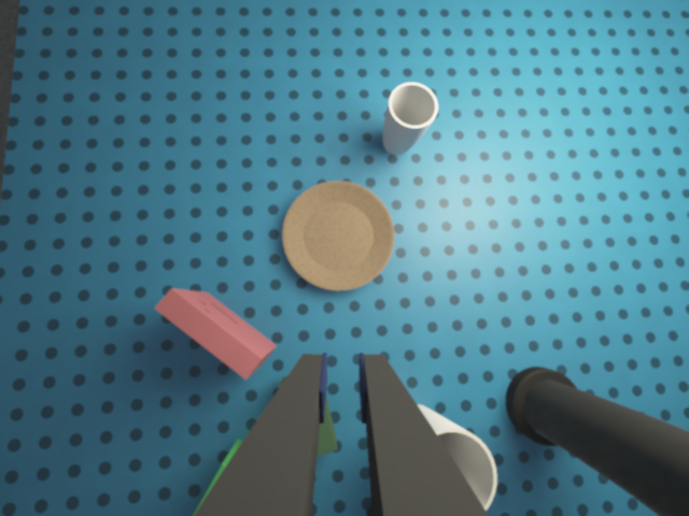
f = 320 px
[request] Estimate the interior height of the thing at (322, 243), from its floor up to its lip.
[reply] 1.0cm
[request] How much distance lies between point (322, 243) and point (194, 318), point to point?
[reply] 17.9cm
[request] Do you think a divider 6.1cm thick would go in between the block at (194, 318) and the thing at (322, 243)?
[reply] yes
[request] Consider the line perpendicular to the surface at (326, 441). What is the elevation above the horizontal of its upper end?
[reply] 90°
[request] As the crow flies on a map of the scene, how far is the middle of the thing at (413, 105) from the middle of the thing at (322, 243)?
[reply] 15.9cm
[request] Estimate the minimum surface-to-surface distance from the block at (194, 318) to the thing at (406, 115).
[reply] 28.9cm
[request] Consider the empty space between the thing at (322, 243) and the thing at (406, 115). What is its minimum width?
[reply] 6.4cm
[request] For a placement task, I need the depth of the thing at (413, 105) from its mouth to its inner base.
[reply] 8.1cm
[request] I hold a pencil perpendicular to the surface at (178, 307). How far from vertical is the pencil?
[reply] 0°
